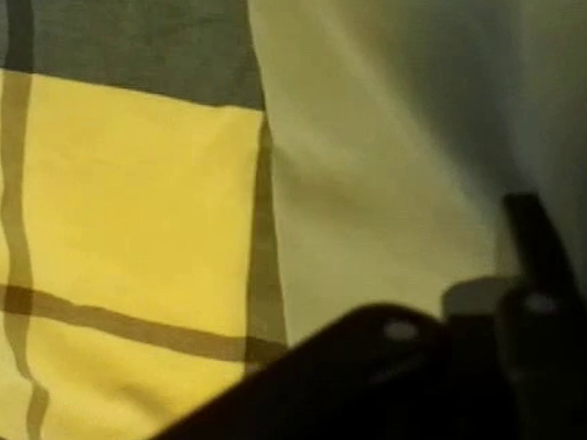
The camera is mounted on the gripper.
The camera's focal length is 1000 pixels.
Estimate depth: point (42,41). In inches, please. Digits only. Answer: 12
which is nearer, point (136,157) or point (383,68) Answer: point (383,68)
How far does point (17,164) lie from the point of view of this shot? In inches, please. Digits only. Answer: 13
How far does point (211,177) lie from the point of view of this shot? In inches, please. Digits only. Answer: 12
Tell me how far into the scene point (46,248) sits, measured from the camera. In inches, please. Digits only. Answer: 13
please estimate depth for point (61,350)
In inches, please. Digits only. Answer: 13
